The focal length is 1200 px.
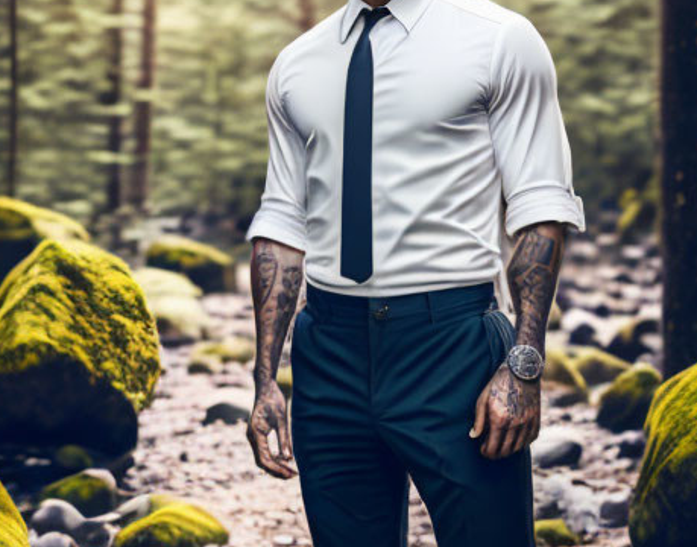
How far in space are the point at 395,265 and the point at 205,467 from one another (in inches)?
221

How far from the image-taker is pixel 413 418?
3132 millimetres

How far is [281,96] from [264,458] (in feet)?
3.40

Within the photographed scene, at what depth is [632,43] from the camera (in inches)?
930

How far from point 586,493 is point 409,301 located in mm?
4880

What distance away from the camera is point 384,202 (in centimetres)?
322

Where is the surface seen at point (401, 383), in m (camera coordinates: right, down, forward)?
(0.14, 0.28, 3.15)

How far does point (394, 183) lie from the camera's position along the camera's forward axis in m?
3.21

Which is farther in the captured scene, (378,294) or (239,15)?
(239,15)

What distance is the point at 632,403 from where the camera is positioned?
921cm

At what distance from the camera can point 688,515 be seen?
19.5 feet

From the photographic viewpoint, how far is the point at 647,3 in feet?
70.5

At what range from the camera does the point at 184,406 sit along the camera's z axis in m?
10.0

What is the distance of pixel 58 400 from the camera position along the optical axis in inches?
319

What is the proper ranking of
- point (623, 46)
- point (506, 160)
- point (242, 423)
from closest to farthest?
point (506, 160), point (242, 423), point (623, 46)

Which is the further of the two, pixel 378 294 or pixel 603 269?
pixel 603 269

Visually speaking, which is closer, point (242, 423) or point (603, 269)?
point (242, 423)

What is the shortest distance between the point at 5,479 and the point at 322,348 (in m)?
5.41

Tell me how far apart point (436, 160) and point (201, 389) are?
7.70m

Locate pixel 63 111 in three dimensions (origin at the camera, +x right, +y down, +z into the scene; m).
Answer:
(-5.84, -3.32, 24.53)

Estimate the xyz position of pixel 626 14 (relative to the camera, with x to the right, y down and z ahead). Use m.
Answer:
(5.32, -4.94, 22.51)

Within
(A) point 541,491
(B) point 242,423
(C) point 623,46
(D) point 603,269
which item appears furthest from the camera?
(C) point 623,46

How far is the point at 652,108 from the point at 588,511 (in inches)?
636
